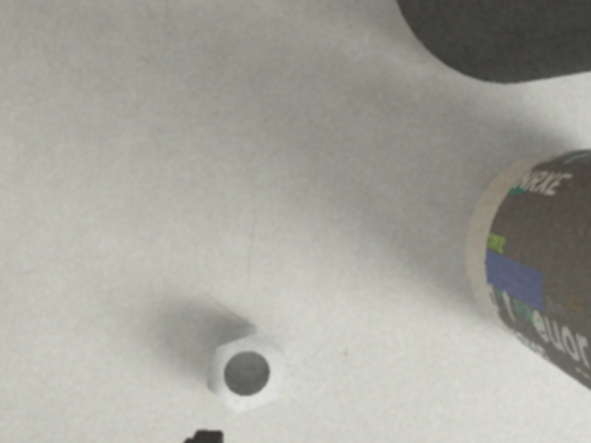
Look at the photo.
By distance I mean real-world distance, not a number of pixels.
Input: Could you work out the distance between pixel x=115, y=295 and pixel x=8, y=37?
Output: 2.9 inches
Input: the depth at pixel x=115, y=295?
Output: 7.4 inches
Input: i need the depth for pixel x=338, y=219
Output: 7.6 inches
Input: From the camera, how far is pixel x=8, y=37?
Output: 7.0 inches
Input: What is the direct line distance between pixel x=253, y=426 and pixel x=338, y=219?
Output: 2.5 inches
Input: What's the range from the camera to pixel x=253, y=426?
Output: 7.8 inches
